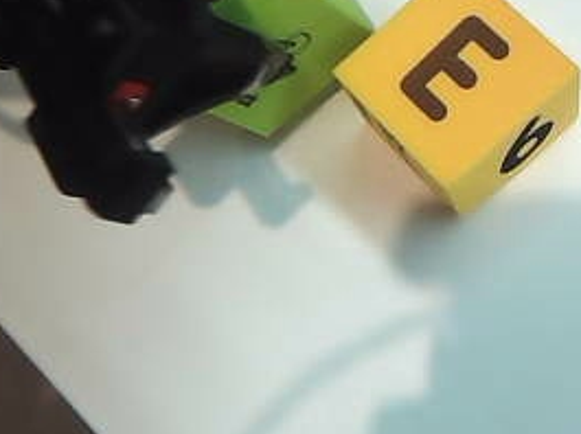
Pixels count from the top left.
Question: Suppose the image is cut down the middle and the two halves trade places. Would the yellow-orange block at pixel (457, 80) then sit in the right-hand half?
Answer: no

Question: Would someone who claims the yellow-orange block at pixel (457, 80) lies right of the image centre be mistaken?
Answer: no

